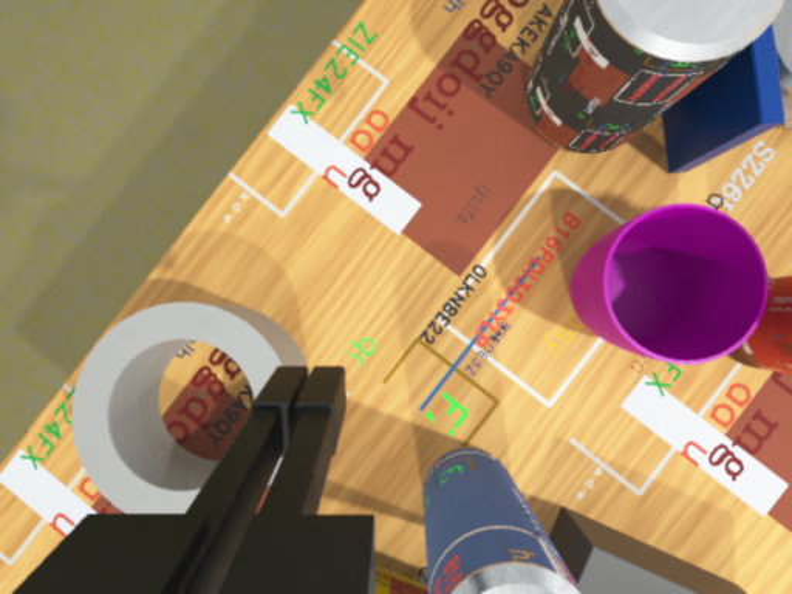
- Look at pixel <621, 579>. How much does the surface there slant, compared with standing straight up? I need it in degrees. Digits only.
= 90
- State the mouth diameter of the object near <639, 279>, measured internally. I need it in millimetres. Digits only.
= 70
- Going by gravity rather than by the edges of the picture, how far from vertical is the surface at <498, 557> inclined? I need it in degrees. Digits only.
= 1
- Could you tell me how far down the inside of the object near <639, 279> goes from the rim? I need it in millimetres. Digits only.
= 60
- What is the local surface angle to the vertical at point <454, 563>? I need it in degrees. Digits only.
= 0
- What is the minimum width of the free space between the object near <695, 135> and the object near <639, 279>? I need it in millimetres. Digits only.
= 38
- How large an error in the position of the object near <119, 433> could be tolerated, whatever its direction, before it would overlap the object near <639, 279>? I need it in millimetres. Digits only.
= 155
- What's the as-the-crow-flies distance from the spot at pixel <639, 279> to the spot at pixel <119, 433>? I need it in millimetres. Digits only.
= 298
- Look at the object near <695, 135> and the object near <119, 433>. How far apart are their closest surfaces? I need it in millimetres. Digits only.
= 243
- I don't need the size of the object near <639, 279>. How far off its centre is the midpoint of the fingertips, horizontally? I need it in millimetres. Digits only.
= 153
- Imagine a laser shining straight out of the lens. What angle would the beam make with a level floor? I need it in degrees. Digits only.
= 87
